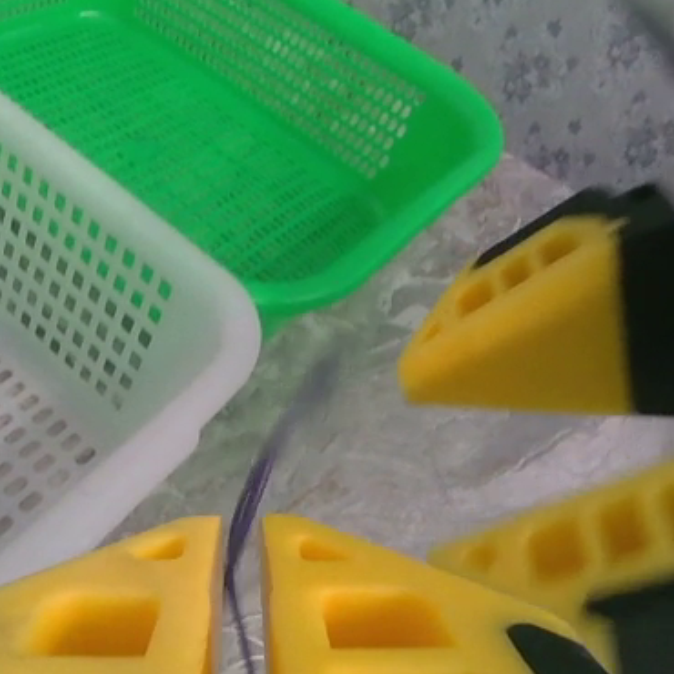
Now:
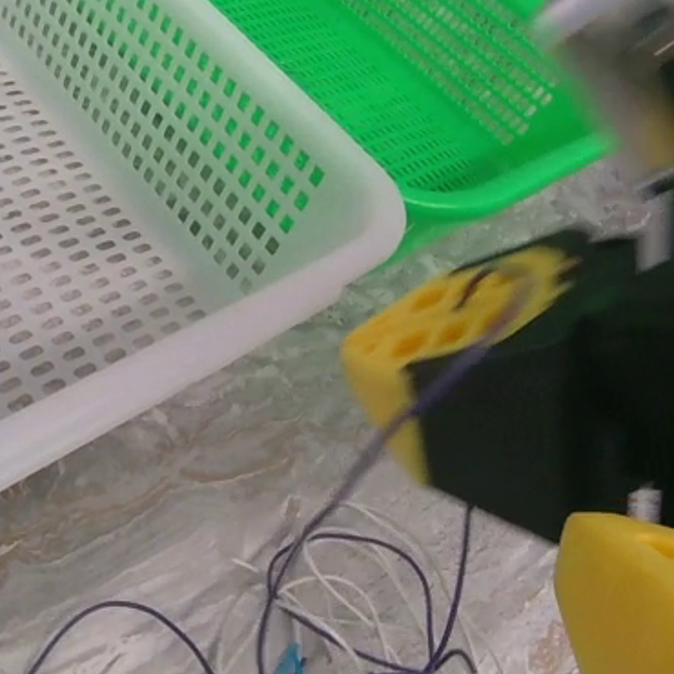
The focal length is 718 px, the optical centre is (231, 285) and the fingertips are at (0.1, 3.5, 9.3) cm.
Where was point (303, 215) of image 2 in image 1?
[159, 329]
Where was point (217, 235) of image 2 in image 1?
[79, 353]
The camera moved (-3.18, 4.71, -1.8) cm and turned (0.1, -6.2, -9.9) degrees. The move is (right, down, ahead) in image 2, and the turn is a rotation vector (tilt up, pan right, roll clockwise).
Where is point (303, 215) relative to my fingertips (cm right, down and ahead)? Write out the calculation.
Match in image 1: (159, 329)
Lens distortion: small
With the camera's turn undone = (159, 329) rotated by (-0.1, 6.2, 9.9) degrees = (230, 324)
Parallax in y = 324 - 215 = 109 px
Pixels from centre = 324 - 285 = 39 px
Depth = (focal length * move down - pixels from centre * move ahead) / parallax = (718 * 4.71 - 39 * (-1.8)) / 109 = (3381.78 - (-70.2)) / 109 = 3451.98 / 109 = 31.7 cm
Right of the camera = (x - centre x) * depth / focal length = (303 - 231) * 31.7 / 718 = 3.2 cm
Down from the camera = (y - centre y) * depth / focal length = (215 - 285) * 31.7 / 718 = -3.1 cm
From the fingertips = (right, down, depth) - fingertips = (3.2, -3.1, 31.7) - (0.1, 3.5, 9.3) = (3.1, -6.6, 22.4) cm
If I closed now, would that point be between the fingertips? no
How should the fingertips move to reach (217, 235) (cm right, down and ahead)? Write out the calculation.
Match in image 1: (79, 353)
Lens distortion: small
With the camera's turn undone = (79, 353) rotated by (-0.1, 6.2, 9.9) degrees = (149, 333)
Parallax in y = 333 - 235 = 98 px
Pixels from centre = 333 - 285 = 48 px
Depth = (focal length * move down - pixels from centre * move ahead) / parallax = (718 * 4.71 - 48 * (-1.8)) / 98 = (3381.78 - (-86.4)) / 98 = 3468.18 / 98 = 35.4 cm
Right of the camera = (x - centre x) * depth / focal length = (217 - 231) * 35.4 / 718 = -0.7 cm
Down from the camera = (y - centre y) * depth / focal length = (235 - 285) * 35.4 / 718 = -2.5 cm
From the fingertips = (right, down, depth) - fingertips = (-0.7, -2.5, 35.4) - (0.1, 3.5, 9.3) = (-0.8, -6.0, 26.1) cm
If I closed now, would that point be between the fingertips? no
